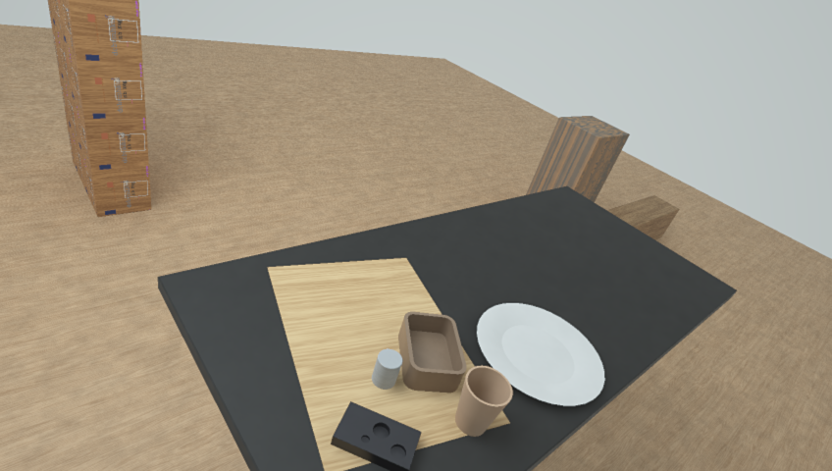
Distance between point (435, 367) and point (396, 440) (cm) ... 15.9 centimetres
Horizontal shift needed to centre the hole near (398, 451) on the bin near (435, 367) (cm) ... 18.7 centimetres
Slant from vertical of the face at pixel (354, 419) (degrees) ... 90°
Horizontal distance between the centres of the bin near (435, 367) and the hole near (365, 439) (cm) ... 19.3 centimetres
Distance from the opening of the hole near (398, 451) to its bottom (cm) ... 0.5 centimetres
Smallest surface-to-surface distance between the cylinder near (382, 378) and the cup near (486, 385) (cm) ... 9.4 centimetres
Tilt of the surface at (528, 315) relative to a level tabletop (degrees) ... 11°
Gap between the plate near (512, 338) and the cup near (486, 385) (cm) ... 7.4 centimetres
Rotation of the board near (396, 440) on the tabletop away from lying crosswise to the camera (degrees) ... 16°
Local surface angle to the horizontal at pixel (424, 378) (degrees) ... 90°
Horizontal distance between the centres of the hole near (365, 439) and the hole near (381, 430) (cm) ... 2.6 centimetres
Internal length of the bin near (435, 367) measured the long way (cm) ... 11.4 centimetres
